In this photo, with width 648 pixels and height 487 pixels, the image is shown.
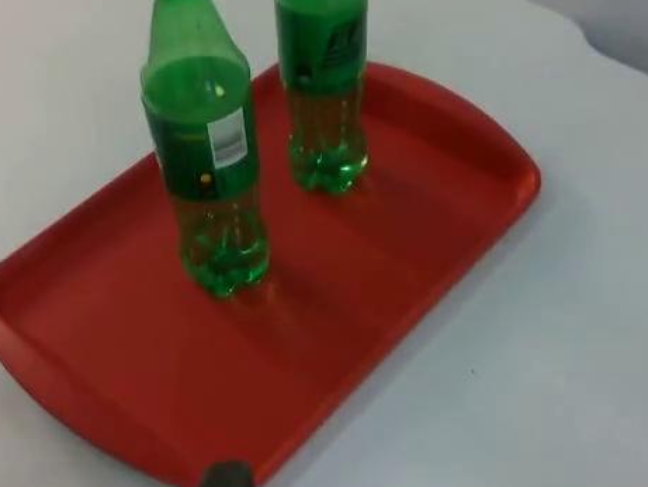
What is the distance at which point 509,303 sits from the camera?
575mm

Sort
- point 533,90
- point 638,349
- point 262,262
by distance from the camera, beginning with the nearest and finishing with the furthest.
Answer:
point 638,349 → point 262,262 → point 533,90

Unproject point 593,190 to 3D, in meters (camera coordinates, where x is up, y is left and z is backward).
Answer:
(0.038, -0.198, -0.644)

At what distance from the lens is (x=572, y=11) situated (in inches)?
31.09

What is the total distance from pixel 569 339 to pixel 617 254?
0.281ft

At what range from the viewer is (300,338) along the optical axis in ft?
1.835

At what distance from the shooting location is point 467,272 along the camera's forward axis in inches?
22.99

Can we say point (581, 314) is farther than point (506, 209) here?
No

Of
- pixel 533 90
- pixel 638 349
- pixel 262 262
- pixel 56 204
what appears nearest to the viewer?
pixel 638 349

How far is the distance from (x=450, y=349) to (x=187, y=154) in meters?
0.208

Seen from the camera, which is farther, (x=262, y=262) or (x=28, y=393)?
(x=262, y=262)

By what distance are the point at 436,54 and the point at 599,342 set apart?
0.322 meters

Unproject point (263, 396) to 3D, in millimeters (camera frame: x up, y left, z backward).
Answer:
(-95, 38, -530)

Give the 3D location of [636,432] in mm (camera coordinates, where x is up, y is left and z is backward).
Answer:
(-111, -182, -507)

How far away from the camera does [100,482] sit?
49.2 centimetres

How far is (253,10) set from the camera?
82.3 centimetres

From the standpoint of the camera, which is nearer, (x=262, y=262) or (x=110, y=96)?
(x=262, y=262)

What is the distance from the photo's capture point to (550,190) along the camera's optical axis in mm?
646

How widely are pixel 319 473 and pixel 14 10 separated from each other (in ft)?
1.897

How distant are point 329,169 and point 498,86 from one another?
0.616 feet

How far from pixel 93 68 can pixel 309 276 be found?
0.318 m

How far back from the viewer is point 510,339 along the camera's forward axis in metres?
0.555

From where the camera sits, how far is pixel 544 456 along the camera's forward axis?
1.632 ft
